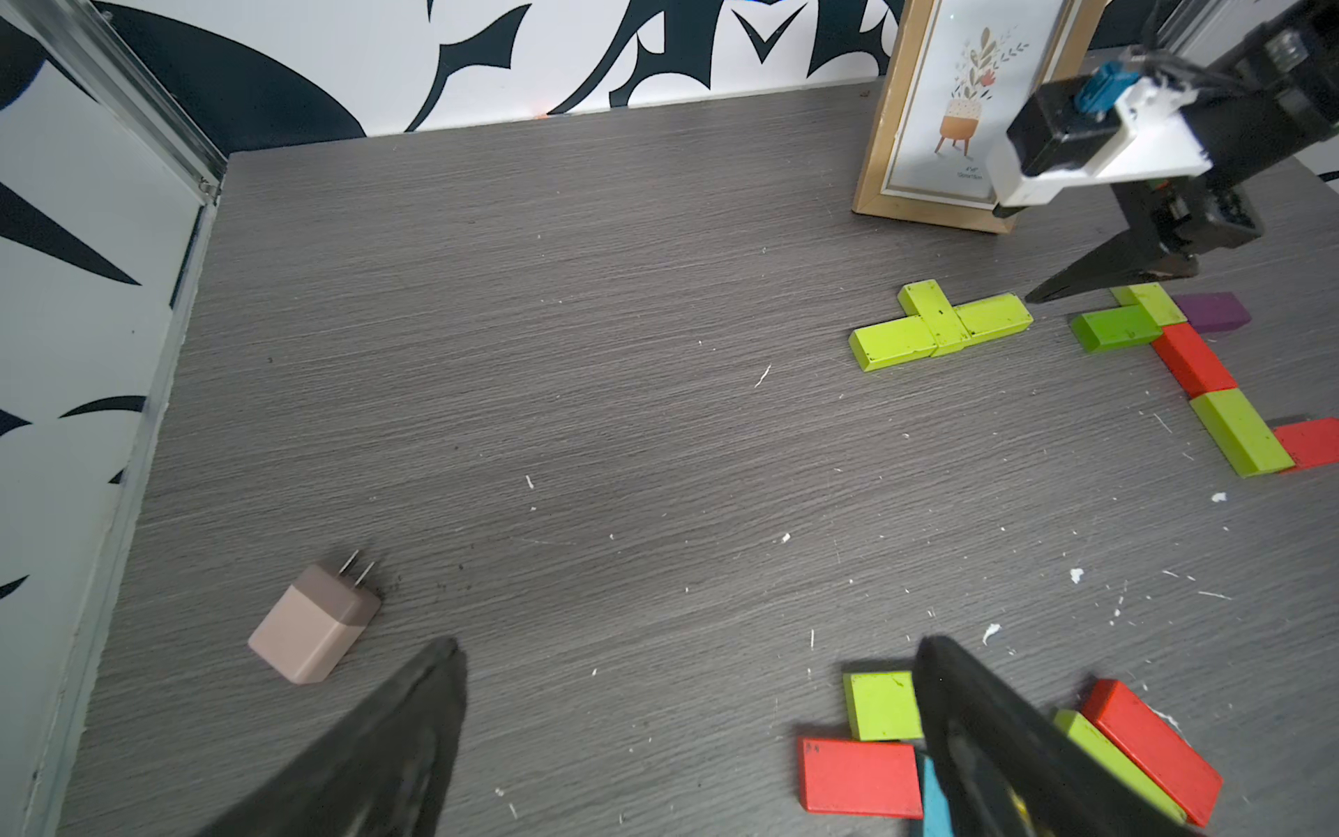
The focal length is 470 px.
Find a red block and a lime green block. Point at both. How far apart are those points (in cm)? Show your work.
Red block: pixel (858, 777), depth ≈ 24.1 cm
Lime green block: pixel (881, 710), depth ≈ 25.3 cm
Difference across the image ≈ 3.0 cm
Depth difference = 25.3 - 24.1 = 1.2 cm
Total distance = √(difference across the image² + depth difference²) = √(3.0² + 1.2²) = 3.2 cm
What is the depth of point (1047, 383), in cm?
36.7
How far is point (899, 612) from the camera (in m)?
0.288
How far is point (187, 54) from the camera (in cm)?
40.3
